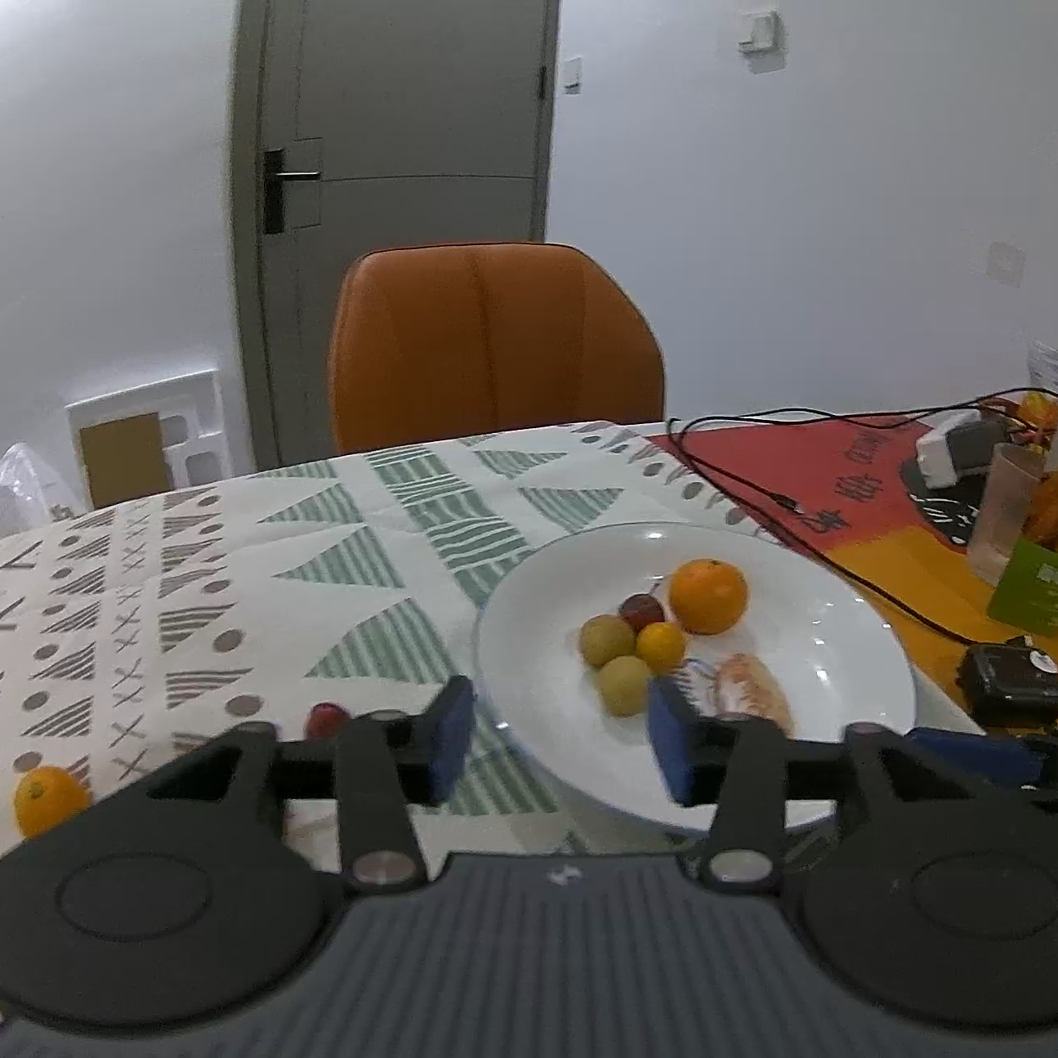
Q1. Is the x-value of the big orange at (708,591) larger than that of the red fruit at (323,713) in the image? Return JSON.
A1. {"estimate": "yes"}

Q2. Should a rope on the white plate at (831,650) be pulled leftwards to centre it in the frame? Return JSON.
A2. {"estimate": "yes"}

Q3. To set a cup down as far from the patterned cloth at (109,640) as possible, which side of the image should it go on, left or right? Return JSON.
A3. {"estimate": "right"}

